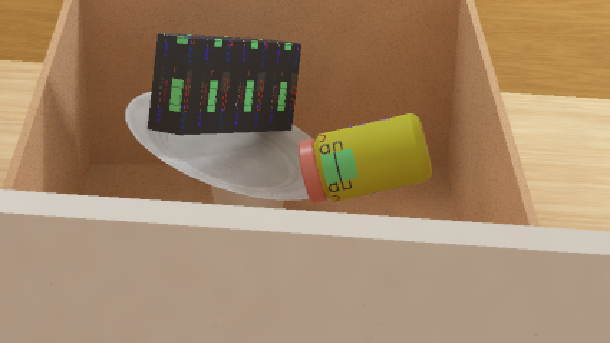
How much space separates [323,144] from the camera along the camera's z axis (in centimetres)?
127.4

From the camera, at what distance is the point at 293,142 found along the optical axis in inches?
56.05

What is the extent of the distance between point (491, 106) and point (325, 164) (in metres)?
0.155

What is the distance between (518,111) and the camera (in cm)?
167.4

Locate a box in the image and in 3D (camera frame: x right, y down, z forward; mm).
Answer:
[223,85], at (-75, -79, 1305)

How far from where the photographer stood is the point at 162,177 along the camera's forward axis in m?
1.523

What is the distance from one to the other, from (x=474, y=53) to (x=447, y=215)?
198mm

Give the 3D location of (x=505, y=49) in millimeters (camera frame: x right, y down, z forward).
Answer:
(268, -163, 1894)

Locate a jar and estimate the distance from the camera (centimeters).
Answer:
[365,160], 126.1 centimeters

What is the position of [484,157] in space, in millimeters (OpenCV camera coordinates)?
(161, -13, 1279)

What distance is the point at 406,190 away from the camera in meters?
1.510

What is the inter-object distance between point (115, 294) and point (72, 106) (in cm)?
73.4

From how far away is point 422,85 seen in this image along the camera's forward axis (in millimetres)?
1500

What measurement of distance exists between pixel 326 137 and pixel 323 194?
0.051 meters

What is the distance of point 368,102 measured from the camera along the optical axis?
4.954 ft

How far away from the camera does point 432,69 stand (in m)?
1.491
